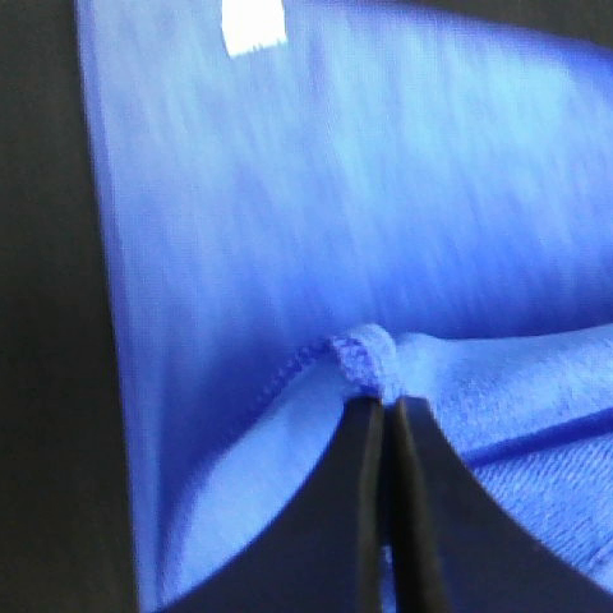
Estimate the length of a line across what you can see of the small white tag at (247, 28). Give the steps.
True span ≈ 2.8 cm
Opposite edges: (222, 28), (285, 28)
Span in pixels = 285 − 222 = 63 px
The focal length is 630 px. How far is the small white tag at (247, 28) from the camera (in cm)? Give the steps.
Distance from the camera = focal length × true span / span in pixels = 630 × 2.8 / 63 = 28.0 cm
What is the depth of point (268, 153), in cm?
26.0
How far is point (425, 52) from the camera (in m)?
0.319
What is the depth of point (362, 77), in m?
0.294
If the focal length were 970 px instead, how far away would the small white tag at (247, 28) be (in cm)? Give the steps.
Distance from the camera = focal length × true span / span in pixels = 970 × 2.8 / 63 = 43.1 cm
